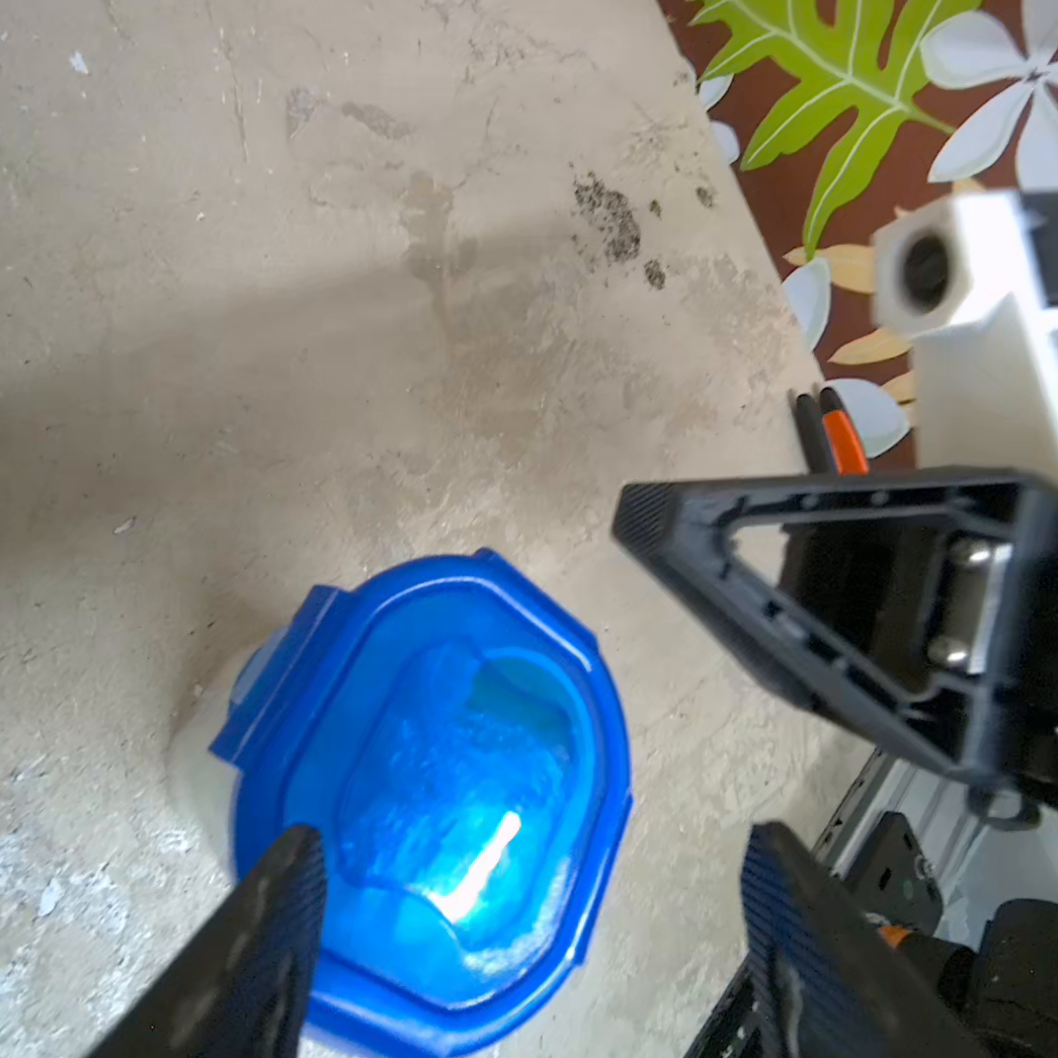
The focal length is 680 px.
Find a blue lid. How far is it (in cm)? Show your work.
Pixel: (424, 727)
Edge pixels: (344, 592), (533, 1012)
Apparent size = √((533 - 344)² + (1012 - 592)²) = 461 px
Real size ≈ 8.5 cm
Distance from the camera = focal length × real size / apparent size = 680 × 8.5 / 461 = 12.5 cm
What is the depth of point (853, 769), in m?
0.442
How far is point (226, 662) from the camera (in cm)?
24.8
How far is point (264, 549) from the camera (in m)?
0.264
